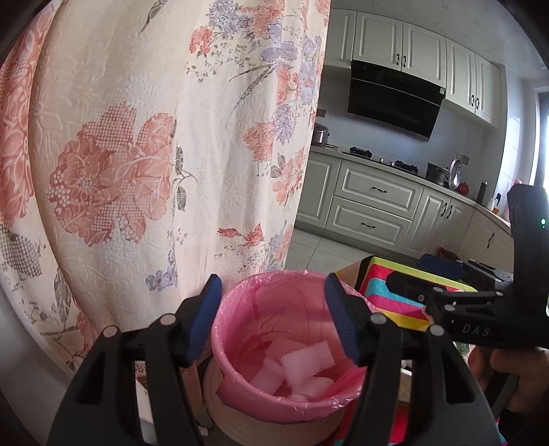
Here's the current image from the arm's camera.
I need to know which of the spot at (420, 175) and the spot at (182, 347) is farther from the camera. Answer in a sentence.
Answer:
Looking at the spot at (420, 175) and the spot at (182, 347), the one further back is the spot at (420, 175).
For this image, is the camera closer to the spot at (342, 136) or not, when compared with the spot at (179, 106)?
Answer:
No.
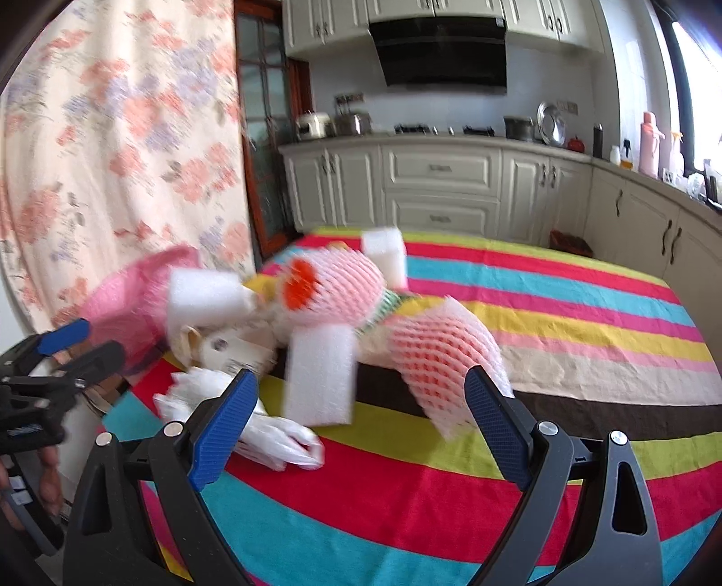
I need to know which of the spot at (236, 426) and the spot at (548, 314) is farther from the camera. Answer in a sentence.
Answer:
Looking at the spot at (236, 426) and the spot at (548, 314), the one further back is the spot at (548, 314).
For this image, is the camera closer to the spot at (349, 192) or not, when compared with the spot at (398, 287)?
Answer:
No.
